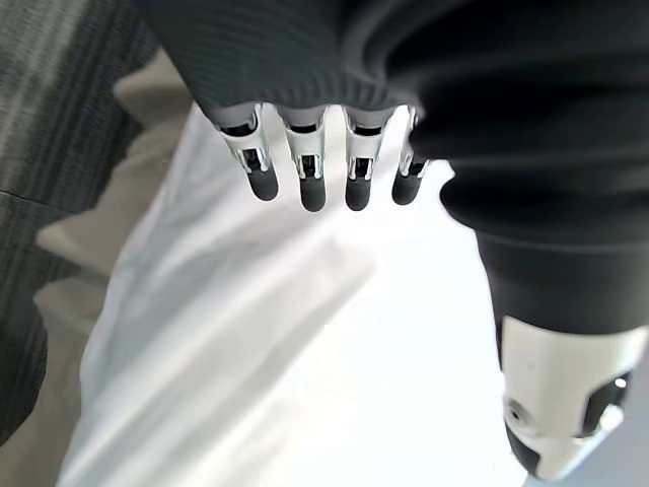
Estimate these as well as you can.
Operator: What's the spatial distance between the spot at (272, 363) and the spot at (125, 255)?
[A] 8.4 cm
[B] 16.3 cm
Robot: [B] 16.3 cm
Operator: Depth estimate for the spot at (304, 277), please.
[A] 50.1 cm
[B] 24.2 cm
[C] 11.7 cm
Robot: [B] 24.2 cm
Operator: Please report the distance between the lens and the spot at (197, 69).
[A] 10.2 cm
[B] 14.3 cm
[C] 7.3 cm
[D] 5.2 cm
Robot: [C] 7.3 cm
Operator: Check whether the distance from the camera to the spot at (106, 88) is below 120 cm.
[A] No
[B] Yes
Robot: [B] Yes
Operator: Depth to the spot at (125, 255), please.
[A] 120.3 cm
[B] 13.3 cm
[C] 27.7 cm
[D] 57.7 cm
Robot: [C] 27.7 cm
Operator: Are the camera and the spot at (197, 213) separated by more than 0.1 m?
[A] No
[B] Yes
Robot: [B] Yes
